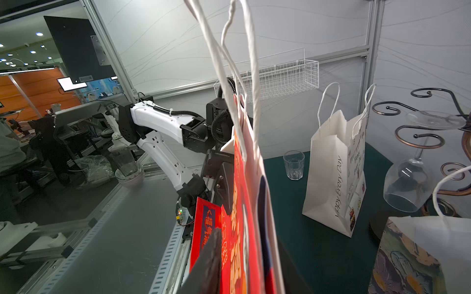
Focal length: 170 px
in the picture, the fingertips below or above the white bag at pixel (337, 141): Below
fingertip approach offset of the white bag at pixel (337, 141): 30.3 cm
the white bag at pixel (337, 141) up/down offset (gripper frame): Down by 8.9 cm
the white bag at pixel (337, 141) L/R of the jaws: Right
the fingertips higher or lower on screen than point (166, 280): Higher
